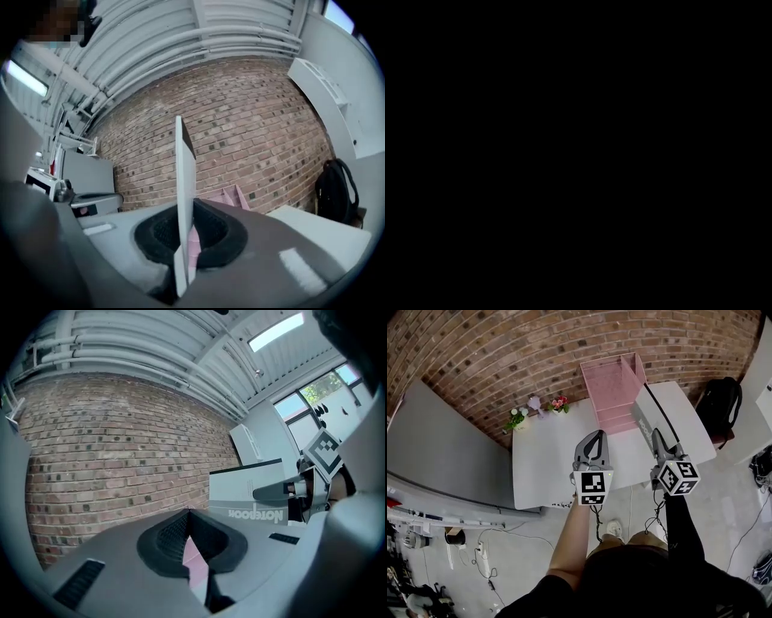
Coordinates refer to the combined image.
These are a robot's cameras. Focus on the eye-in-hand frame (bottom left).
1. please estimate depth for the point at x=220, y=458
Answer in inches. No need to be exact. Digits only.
45
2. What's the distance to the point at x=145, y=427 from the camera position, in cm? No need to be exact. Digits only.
65
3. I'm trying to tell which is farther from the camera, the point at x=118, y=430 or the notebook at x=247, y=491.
point at x=118, y=430
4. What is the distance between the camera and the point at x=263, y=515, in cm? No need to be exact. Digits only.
14
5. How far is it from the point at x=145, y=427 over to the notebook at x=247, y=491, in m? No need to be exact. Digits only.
0.77
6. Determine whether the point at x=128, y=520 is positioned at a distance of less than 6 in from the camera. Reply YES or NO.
NO
